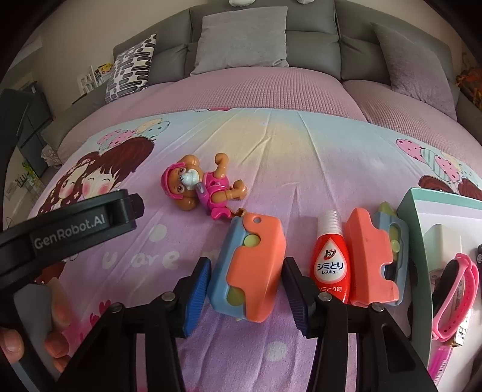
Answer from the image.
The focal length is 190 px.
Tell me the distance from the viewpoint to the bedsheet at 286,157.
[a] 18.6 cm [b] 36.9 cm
a
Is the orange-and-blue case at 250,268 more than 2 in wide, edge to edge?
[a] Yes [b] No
b
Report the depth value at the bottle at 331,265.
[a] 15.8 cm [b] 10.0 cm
b
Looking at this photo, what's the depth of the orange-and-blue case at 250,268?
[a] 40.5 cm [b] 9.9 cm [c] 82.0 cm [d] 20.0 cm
b
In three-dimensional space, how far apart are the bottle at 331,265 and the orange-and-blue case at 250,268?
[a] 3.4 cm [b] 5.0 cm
b
